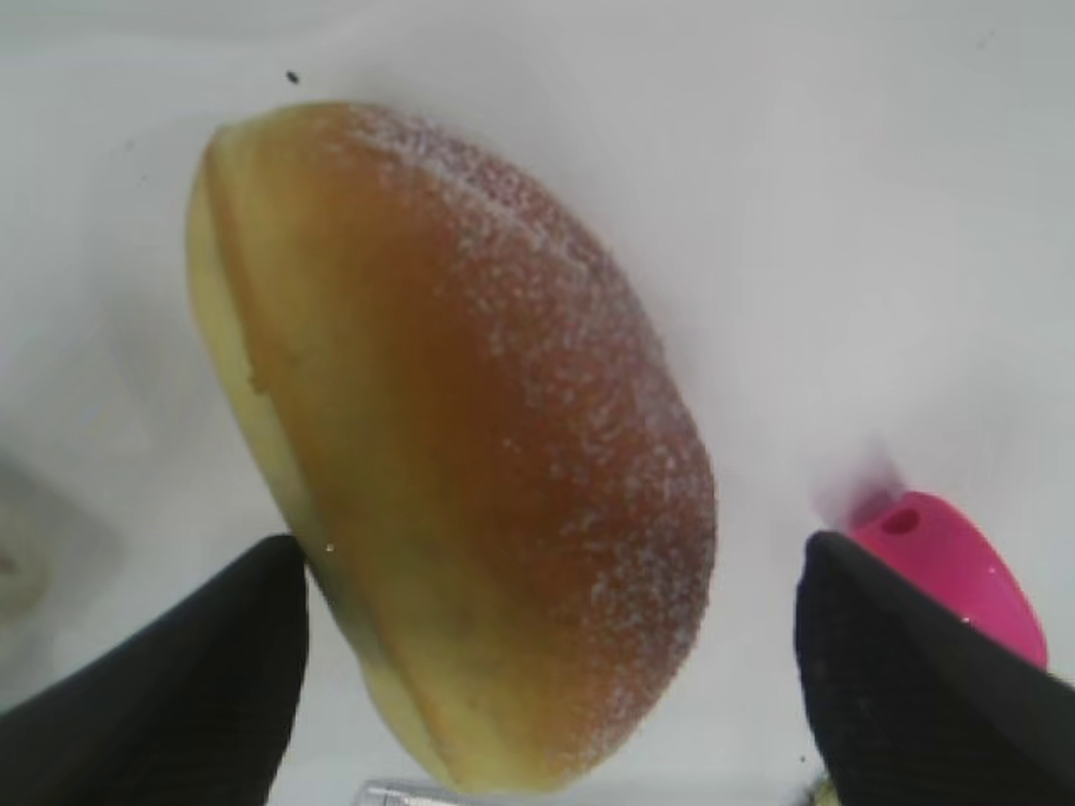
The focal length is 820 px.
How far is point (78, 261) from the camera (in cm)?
13.9
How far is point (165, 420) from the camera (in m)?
0.148
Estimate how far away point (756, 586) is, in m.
0.186
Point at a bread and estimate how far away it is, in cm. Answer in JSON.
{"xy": [464, 418], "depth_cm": 9.7}
